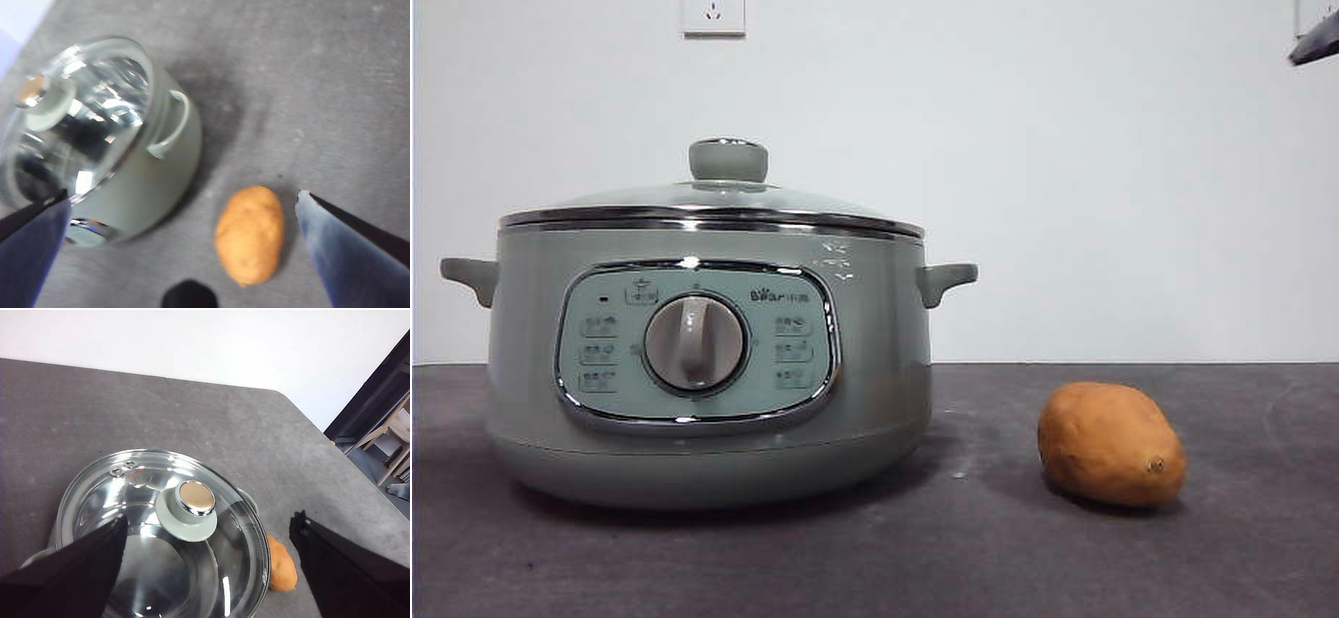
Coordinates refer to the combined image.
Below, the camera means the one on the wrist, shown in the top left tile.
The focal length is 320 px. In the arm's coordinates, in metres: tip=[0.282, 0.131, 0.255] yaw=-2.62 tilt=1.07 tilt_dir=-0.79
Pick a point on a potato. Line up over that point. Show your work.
Potato: pixel (250, 233)
Going straight down, the gripper lands at: (289, 301)
Error right in the picture: about -0.018 m
Error up in the picture: about 0.049 m
Picture right, in the arm's axes = (cos(yaw), sin(yaw)) = (cos(-2.62), sin(-2.62)) = (-0.867, -0.498)
Picture up, in the arm's axes = (-sin(yaw), cos(yaw)) = (0.498, -0.867)
Move = error right * picture right + error up * picture up = -0.018 * (-0.867, -0.498) + 0.049 * (0.498, -0.867) = (0.040, -0.034) m
Target = tip + move = (0.282, 0.131) + (0.040, -0.034) = (0.322, 0.097) m
Length of the move = sqrt(0.040^2 + (-0.034)^2) = 0.052 m
Already lined up (within 0.02 m)? 0.052 >= 0.02, so no
